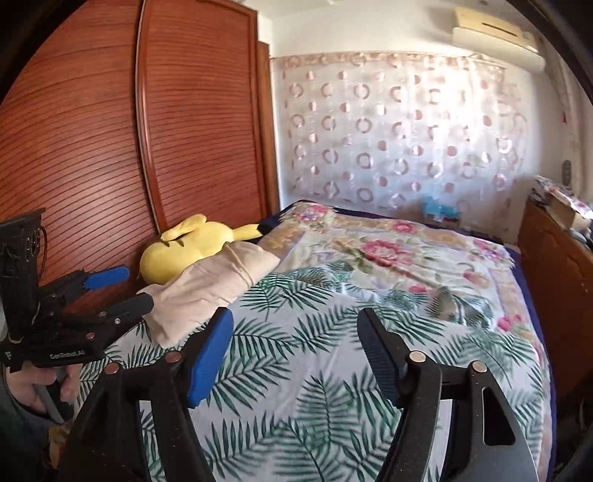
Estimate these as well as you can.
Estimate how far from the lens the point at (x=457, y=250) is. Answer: 96.1 centimetres
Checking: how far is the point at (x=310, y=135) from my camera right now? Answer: 187.8 centimetres
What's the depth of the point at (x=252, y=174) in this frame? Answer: 120.1 centimetres
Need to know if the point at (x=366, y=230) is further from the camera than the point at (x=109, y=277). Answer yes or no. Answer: yes
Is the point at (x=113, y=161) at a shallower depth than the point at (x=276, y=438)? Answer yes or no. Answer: no
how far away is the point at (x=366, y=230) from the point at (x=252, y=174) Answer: 69.9 centimetres
